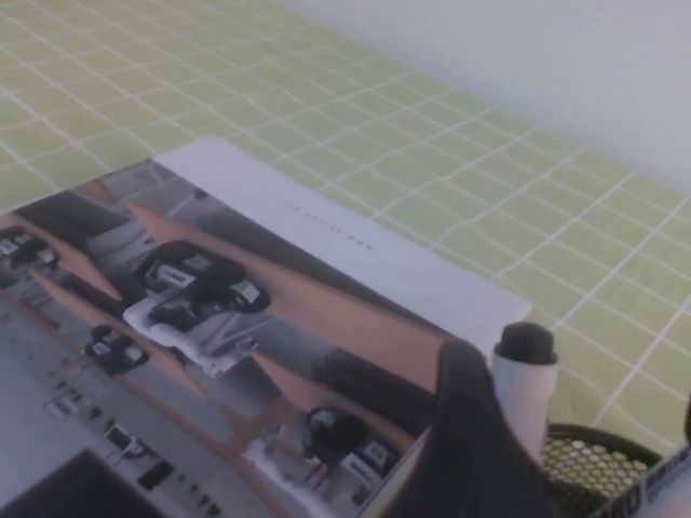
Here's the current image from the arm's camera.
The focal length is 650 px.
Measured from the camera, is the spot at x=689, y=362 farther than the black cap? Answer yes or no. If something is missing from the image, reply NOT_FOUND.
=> No
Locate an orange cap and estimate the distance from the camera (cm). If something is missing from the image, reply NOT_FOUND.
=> NOT_FOUND
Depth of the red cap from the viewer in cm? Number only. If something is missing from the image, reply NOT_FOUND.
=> NOT_FOUND
